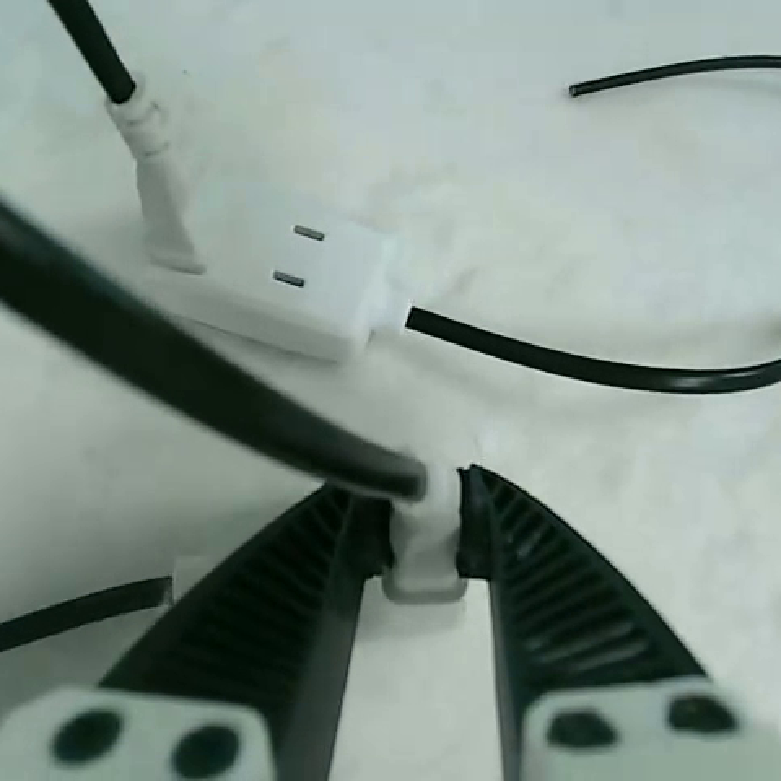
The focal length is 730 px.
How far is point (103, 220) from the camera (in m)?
0.158
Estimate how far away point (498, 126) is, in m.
0.181
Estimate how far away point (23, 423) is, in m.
0.143
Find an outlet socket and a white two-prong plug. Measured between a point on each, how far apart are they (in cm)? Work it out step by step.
Outlet socket: pixel (287, 279), depth ≈ 15.0 cm
White two-prong plug: pixel (425, 552), depth ≈ 12.2 cm
Gap across the image ≈ 5.8 cm
Depth gap = 15.0 - 12.2 = 2.8 cm
Distance = √(gap across the image² + depth gap²) = √(5.8² + 2.8²) = 6.4 cm
